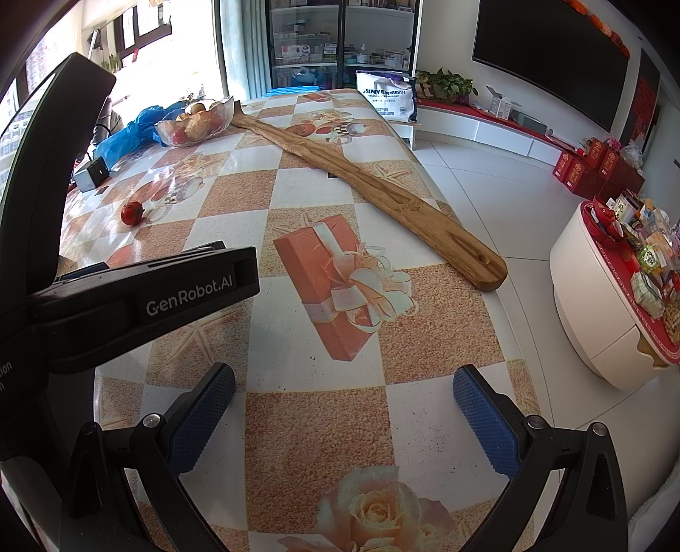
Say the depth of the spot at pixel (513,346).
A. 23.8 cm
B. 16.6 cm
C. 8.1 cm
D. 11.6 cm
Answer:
D
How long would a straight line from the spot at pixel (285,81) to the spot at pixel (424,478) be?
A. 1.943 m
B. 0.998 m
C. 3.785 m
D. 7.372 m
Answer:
A
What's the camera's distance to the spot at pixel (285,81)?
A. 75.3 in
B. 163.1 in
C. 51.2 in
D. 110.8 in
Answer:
C
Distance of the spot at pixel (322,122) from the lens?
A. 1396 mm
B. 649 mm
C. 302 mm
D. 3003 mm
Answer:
C
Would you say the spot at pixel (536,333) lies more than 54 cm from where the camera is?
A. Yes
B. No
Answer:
A
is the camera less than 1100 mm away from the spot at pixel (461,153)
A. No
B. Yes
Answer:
A
